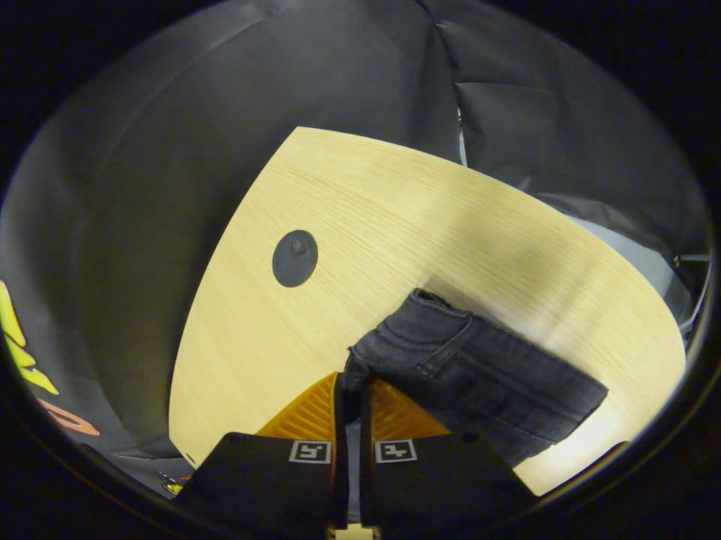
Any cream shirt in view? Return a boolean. false
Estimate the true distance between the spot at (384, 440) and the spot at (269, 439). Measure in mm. About 43 millimetres, straight-line.
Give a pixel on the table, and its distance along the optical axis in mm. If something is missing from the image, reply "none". (393, 217), 180 millimetres
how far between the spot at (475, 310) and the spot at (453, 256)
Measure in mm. About 43 millimetres, straight-line.
